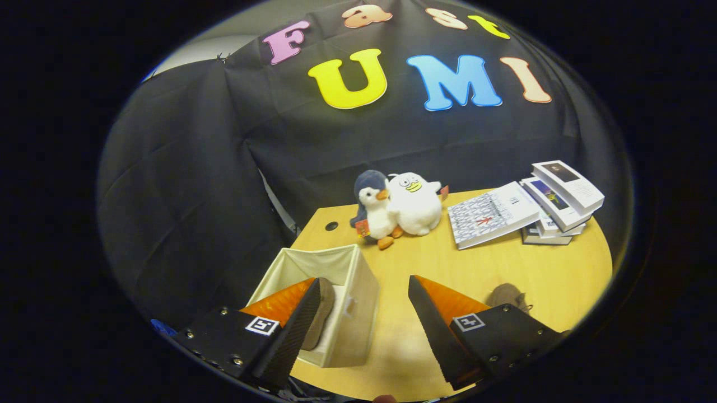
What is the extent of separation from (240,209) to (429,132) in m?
0.953

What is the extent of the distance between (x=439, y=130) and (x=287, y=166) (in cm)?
74.1

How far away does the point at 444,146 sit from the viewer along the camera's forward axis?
0.662 m

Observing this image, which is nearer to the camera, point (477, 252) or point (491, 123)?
point (477, 252)

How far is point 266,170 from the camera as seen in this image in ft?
2.949

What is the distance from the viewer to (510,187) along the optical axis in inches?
16.73

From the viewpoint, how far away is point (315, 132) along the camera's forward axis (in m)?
0.737

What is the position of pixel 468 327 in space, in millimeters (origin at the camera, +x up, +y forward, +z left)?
(-65, 58, -50)

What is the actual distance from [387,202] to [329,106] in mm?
544

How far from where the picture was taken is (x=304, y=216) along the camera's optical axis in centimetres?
107.1

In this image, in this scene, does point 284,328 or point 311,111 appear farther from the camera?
point 311,111

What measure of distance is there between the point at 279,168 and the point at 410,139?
0.674 m

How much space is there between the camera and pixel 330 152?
78.6cm

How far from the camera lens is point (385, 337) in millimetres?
289

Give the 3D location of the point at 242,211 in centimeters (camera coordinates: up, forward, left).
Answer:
(-1.5, 77.9, 60.6)

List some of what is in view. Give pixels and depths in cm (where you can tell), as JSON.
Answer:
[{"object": "open booklet", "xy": [490, 219], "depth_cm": 39.2}, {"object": "white bird", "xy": [415, 204], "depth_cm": 47.4}, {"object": "cream fabric storage box", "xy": [347, 280]}, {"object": "penguin", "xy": [372, 210], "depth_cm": 49.6}]

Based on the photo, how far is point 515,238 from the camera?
35.9 centimetres

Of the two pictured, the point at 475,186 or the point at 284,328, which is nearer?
the point at 284,328
